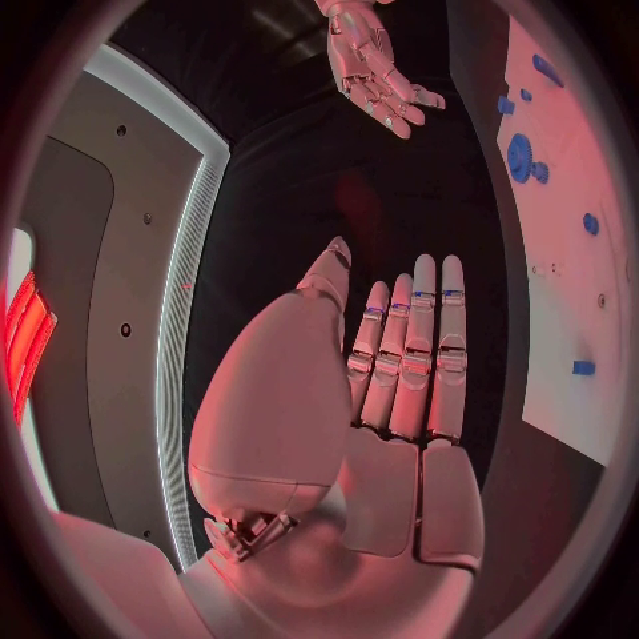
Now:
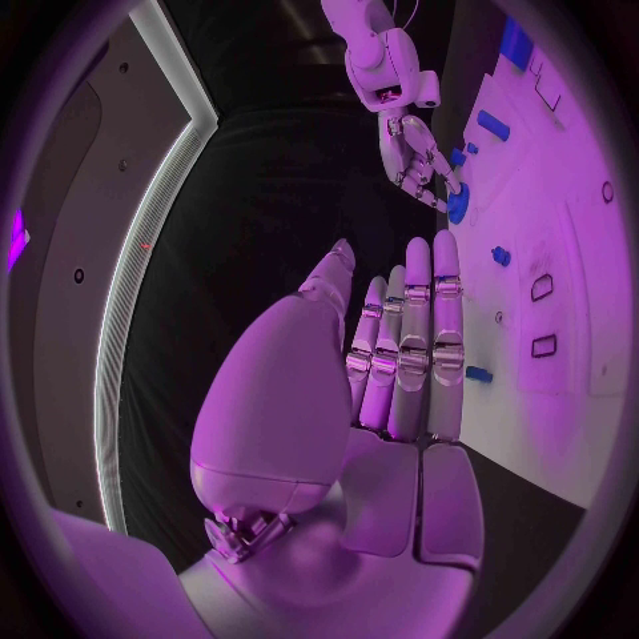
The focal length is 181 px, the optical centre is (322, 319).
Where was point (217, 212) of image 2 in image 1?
[249, 234]
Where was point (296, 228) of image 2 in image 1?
[333, 228]
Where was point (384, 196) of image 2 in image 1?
[418, 168]
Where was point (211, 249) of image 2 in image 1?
[250, 273]
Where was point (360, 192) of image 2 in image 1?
[392, 171]
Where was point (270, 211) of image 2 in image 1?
[303, 217]
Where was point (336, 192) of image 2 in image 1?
[367, 179]
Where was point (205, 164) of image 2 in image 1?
[227, 192]
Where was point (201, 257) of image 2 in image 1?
[242, 283]
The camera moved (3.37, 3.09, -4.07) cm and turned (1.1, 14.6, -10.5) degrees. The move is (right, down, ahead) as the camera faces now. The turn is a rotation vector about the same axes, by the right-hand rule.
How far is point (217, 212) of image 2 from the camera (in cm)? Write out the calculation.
In image 1: (249, 234)
Lens distortion: too large to triangulate
Depth by eye ≈ 90.0 cm
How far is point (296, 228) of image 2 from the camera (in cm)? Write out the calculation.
In image 1: (333, 228)
Lens distortion: too large to triangulate
Depth by eye ≈ 78.2 cm
